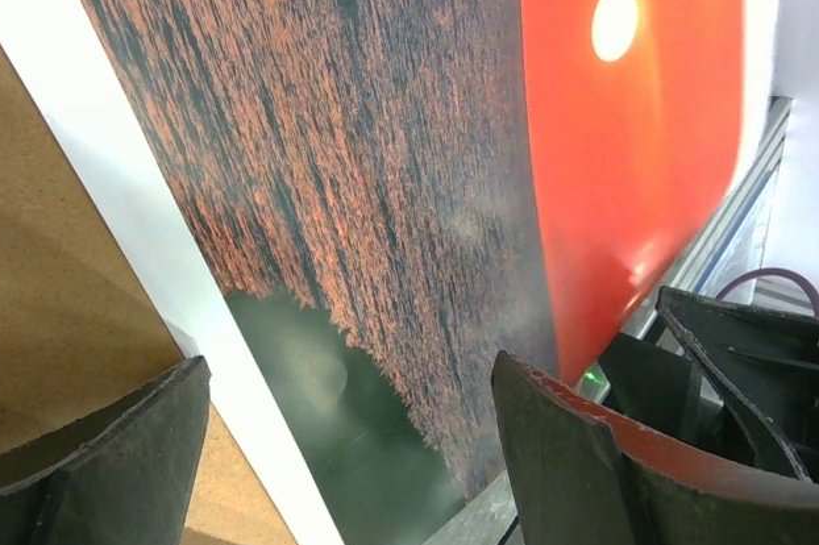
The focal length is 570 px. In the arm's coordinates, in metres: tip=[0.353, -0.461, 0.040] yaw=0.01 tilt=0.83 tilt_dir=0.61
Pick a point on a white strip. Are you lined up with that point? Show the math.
White strip: at (32, 7)
Where the gripper would land if lowered straight down: (287, 326)
Offset right in the picture ≈ -0.052 m
Offset up in the picture ≈ 0.084 m
Picture right, in the arm's axes = (cos(yaw), sin(yaw)) = (cos(0.01), sin(0.01)) = (1.000, 0.010)
Picture up, in the arm's axes = (-sin(yaw), cos(yaw)) = (-0.010, 1.000)
Move = offset right × picture right + offset up × picture up = -0.052 × (1.000, 0.010) + 0.084 × (-0.010, 1.000) = (-0.053, 0.083) m
New position = tip + move = (0.353, -0.461) + (-0.053, 0.083) = (0.300, -0.378) m
Length of the move = √((-0.053)² + 0.083²) = 0.098 m
Lined up (within 0.02 m)? 0.098 ≥ 0.02, so no
